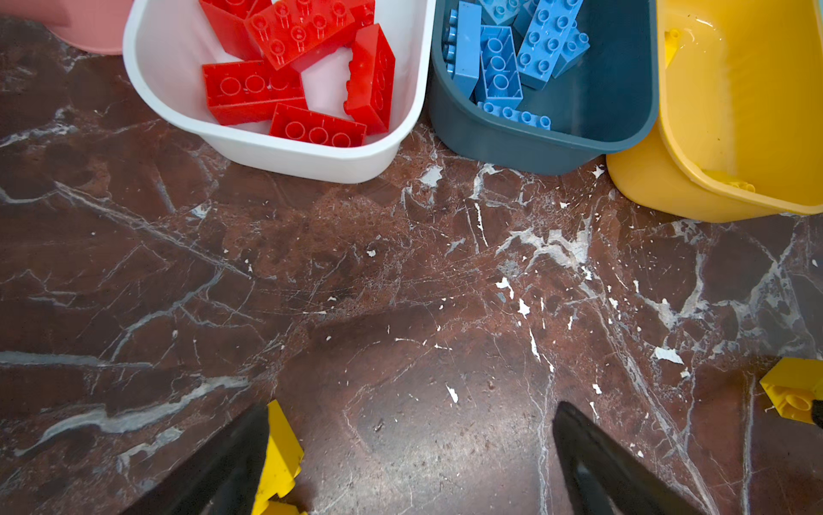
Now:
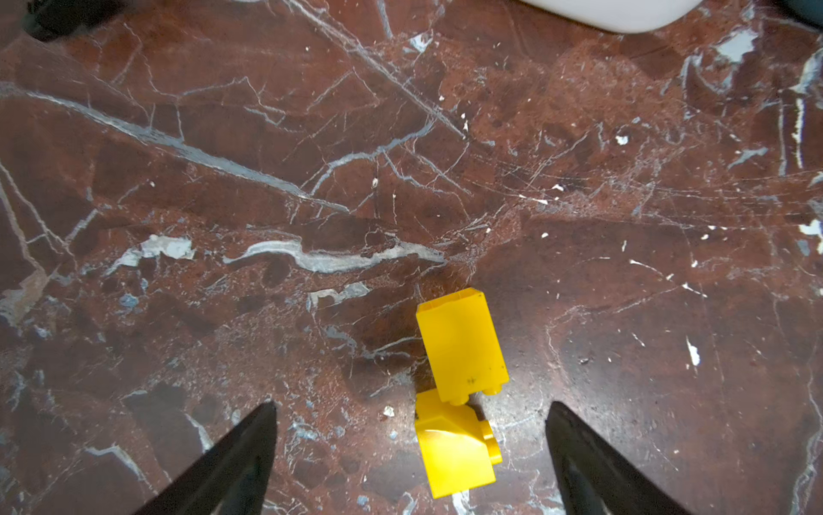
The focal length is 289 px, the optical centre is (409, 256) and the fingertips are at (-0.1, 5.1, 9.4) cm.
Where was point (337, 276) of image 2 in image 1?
[147, 429]
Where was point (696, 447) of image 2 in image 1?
[470, 465]
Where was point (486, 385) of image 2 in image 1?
[274, 490]
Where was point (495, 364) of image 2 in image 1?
[278, 470]
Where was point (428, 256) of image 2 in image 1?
[234, 384]
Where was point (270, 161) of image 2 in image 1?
[63, 341]
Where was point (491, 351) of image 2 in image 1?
[273, 459]
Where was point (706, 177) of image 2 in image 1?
[432, 265]
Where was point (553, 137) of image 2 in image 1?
[321, 262]
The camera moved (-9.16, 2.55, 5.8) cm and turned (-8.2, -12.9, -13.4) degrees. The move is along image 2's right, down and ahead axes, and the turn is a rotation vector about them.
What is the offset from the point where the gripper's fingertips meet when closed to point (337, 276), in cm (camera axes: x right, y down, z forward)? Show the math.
Same point in image 1: (147, 429)
Lens distortion: small
With the camera's turn undone = (147, 429) rotated by (8.2, 12.9, 13.4) degrees = (236, 312)
Disparity in x = 236 - 337 = -101 px
Pixels from centre = 236 - 409 = -173 px
Depth = (focal length · move right - pixels from centre · move ahead) / disparity = (289 · (-9.16) - (-173) · 5.8) / (-101) = (-2647.24 - (-1003.4)) / (-101) = -1643.84 / (-101) = 16.3 cm
Right of the camera = (x - centre x) · depth / focal length = (337 - 409) · 16.3 / 289 = -4.1 cm
Down from the camera = (y - centre y) · depth / focal length = (276 - 256) · 16.3 / 289 = 1.1 cm
From the fingertips = (right, down, depth) - fingertips = (-4.1, 1.1, 16.3) - (-0.1, 5.1, 9.4) = (-4.0, -4.0, 6.9) cm
Between the fingers? no
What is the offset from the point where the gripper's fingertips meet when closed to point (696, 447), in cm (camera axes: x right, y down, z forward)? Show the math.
Same point in image 1: (470, 465)
Lens distortion: small
With the camera's turn undone = (470, 465) rotated by (8.2, 12.9, 13.4) degrees = (487, 432)
Disparity in x = 487 - 696 = -209 px
Pixels from centre = 487 - 409 = 78 px
Depth = (focal length · move right - pixels from centre · move ahead) / disparity = (289 · (-9.16) - 78 · 5.8) / (-209) = (-2647.24 - 452.4) / (-209) = -3099.64 / (-209) = 14.8 cm
Right of the camera ≈ 14.7 cm
Down from the camera ≈ 9.2 cm
From the fingertips = (right, down, depth) - fingertips = (14.7, 9.2, 14.8) - (-0.1, 5.1, 9.4) = (14.8, 4.1, 5.4) cm
Between the fingers? no
